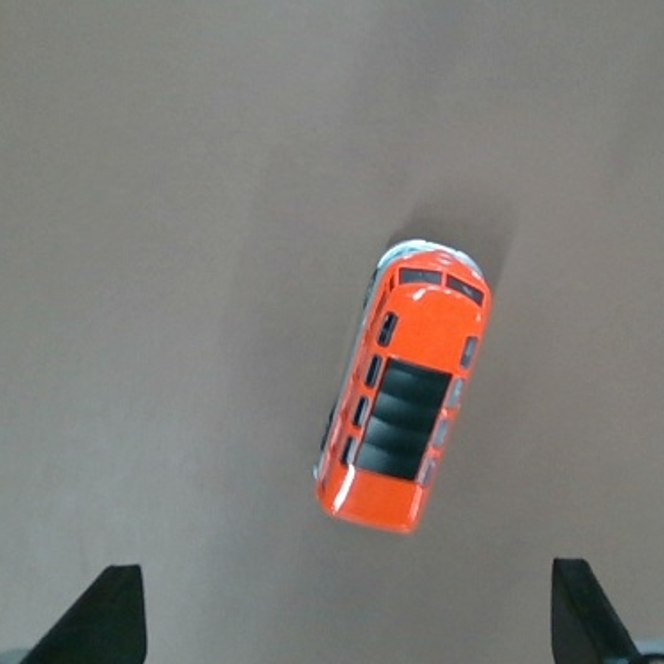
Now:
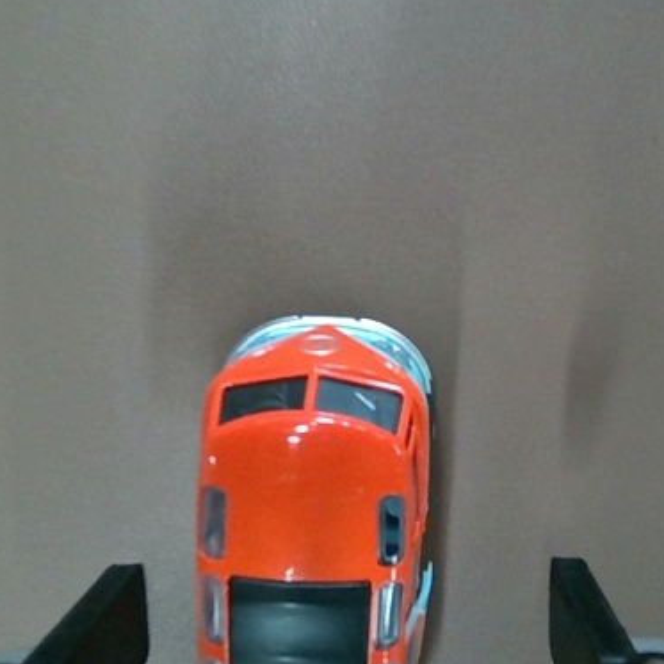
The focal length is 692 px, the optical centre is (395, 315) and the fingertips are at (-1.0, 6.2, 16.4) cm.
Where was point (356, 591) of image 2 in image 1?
[445, 376]
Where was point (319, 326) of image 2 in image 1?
[437, 249]
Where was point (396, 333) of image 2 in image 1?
[474, 262]
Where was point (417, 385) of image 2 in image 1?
[487, 290]
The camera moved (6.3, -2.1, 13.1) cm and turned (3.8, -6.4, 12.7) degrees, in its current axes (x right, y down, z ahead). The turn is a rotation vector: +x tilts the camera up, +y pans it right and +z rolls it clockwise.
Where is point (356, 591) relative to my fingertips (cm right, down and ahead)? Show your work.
Match in image 1: (445, 376)
Lens distortion: small
Corrected for the turn = (445, 376) rotated by (-3.8, 6.4, -12.7) degrees = (541, 402)
Disparity in y = 402 − 591 = -189 px
Pixels from centre = 402 − 315 = 87 px
Depth = (focal length × move down − pixels from centre × move ahead) / disparity = (692 × (-2.1) − 87 × 13.1) / (-189) = (-1453.2 − 1139.7) / (-189) = -2592.9 / (-189) = 13.7 cm
Right of the camera = (x − centre x) × depth / focal length = (356 − 395) × 13.7 / 692 = -0.8 cm
Down from the camera = (y − centre y) × depth / focal length = (591 − 315) × 13.7 / 692 = 5.5 cm
Offset = (right, down, depth) − fingertips = (-0.8, 5.5, 13.7) − (-1.0, 6.2, 16.4) = (0.2, -0.7, -2.7) cm
Between the fingers? maybe
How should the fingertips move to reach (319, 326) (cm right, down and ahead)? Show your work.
Match in image 1: (437, 249)
Lens distortion: small
Corrected for the turn = (437, 249) rotated by (-3.8, 6.4, -12.7) degrees = (504, 278)
Disparity in x = 504 − 319 = 185 px
Pixels from centre = 504 − 395 = 109 px
Depth = (focal length × move right − pixels from centre × move ahead) / disparity = (692 × 6.3 − 109 × 13.1) / 185 = (4359.6 − 1427.9) / 185 = 2931.7 / 185 = 15.8 cm
Right of the camera = (x − centre x) × depth / focal length = (319 − 395) × 15.8 / 692 = -1.7 cm
Down from the camera = (y − centre y) × depth / focal length = (326 − 315) × 15.8 / 692 = 0.3 cm
Offset = (right, down, depth) − fingertips = (-1.7, 0.3, 15.8) − (-1.0, 6.2, 16.4) = (-0.7, -5.9, -0.6) cm
Between the fingers? no
